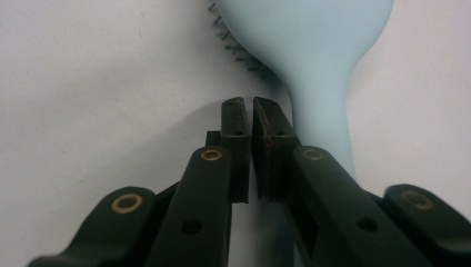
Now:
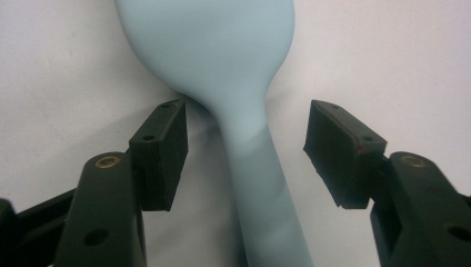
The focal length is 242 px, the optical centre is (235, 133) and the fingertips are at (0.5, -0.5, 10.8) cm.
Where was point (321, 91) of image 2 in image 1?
[400, 85]
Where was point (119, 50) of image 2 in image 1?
[188, 31]
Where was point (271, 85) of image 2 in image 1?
[356, 68]
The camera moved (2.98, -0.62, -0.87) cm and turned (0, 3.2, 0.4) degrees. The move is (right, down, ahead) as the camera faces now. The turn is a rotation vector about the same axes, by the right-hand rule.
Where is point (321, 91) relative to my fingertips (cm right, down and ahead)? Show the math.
Match in image 1: (400, 85)
Lens distortion: small
With the camera's turn undone = (400, 85) rotated by (0, -3.2, -0.4) degrees = (381, 86)
Disparity in x = 381 - 321 = 60 px
Pixels from centre = 381 - 235 = 146 px
Depth = (focal length * move right - pixels from centre * move ahead) / disparity = (242 * 2.98 - 146 * (-0.87)) / 60 = (721.16 - (-127.02)) / 60 = 848.18 / 60 = 14.1 cm
Right of the camera = (x - centre x) * depth / focal length = (321 - 235) * 14.1 / 242 = 5.0 cm
Down from the camera = (y - centre y) * depth / focal length = (91 - 133) * 14.1 / 242 = -2.4 cm
Offset = (right, down, depth) - fingertips = (5.0, -2.4, 14.1) - (0.5, -0.5, 10.8) = (4.5, -1.9, 3.3) cm
Between the fingers? no
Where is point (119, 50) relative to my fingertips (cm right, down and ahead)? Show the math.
Match in image 1: (188, 31)
Lens distortion: small
With the camera's turn undone = (188, 31) rotated by (0, -3.2, -0.4) degrees = (173, 30)
Disparity in x = 173 - 119 = 54 px
Pixels from centre = 173 - 235 = -62 px
Depth = (focal length * move right - pixels from centre * move ahead) / disparity = (242 * 2.98 - (-62) * (-0.87)) / 54 = (721.16 - 53.94) / 54 = 667.22 / 54 = 12.4 cm
Right of the camera = (x - centre x) * depth / focal length = (119 - 235) * 12.4 / 242 = -5.9 cm
Down from the camera = (y - centre y) * depth / focal length = (50 - 133) * 12.4 / 242 = -4.3 cm
Offset = (right, down, depth) - fingertips = (-5.9, -4.3, 12.4) - (0.5, -0.5, 10.8) = (-6.4, -3.8, 1.6) cm
Between the fingers? no
